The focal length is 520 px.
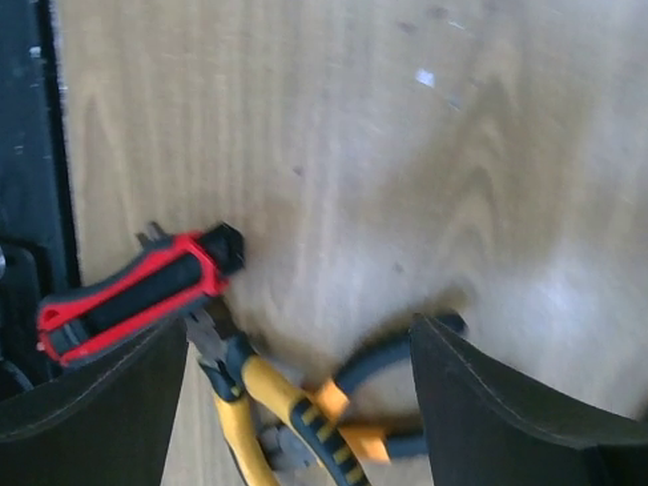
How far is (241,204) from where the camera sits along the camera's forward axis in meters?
0.223

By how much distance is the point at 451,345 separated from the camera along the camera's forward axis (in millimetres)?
114

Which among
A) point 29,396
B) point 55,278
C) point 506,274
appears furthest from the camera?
point 55,278

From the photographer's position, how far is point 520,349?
0.656 ft

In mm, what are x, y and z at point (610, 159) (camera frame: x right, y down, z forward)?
(93, -27, 171)

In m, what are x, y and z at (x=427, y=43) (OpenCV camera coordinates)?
(0.035, -0.068, 0.179)

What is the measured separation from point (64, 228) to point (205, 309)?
97 mm

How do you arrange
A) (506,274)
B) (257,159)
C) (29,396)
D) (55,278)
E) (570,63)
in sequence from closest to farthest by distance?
1. (29,396)
2. (570,63)
3. (506,274)
4. (257,159)
5. (55,278)

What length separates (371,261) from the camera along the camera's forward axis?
210 millimetres

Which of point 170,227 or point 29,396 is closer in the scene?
point 29,396

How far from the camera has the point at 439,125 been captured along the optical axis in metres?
0.186

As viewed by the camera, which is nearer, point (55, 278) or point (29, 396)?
point (29, 396)

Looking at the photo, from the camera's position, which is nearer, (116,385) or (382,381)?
(116,385)

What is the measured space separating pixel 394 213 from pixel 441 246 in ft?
0.071

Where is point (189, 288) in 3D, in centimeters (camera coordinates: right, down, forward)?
(-5.4, 1.8, 20.8)

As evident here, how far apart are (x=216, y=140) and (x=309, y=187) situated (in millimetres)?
45

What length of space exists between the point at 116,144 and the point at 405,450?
184 mm

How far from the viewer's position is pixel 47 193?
260mm

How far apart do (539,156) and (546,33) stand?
39 millimetres

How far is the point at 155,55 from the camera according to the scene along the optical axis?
0.216 meters

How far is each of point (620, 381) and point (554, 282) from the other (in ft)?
0.148

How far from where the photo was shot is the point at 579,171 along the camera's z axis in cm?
17.5

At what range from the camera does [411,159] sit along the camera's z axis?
0.193m
